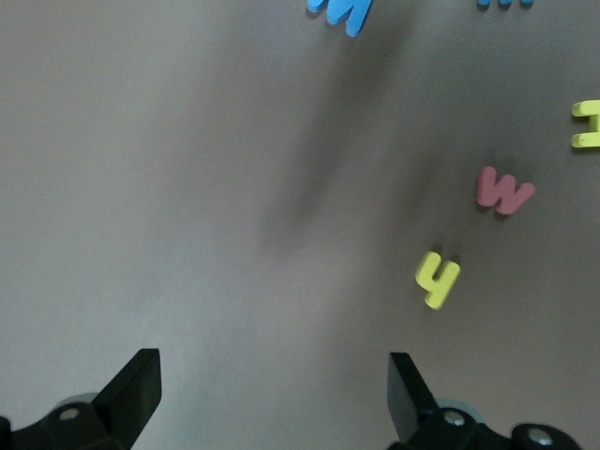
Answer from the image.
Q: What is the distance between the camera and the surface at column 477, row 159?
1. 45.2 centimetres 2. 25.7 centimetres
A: 2
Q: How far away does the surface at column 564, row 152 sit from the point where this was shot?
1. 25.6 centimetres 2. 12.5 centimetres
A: 1
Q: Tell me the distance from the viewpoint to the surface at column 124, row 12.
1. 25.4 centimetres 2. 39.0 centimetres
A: 1
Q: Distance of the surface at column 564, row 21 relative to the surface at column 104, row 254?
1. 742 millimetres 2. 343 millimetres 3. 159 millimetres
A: 2
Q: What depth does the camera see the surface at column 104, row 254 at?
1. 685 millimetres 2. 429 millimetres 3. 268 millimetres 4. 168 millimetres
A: 3
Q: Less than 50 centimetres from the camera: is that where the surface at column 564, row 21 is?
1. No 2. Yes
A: 2
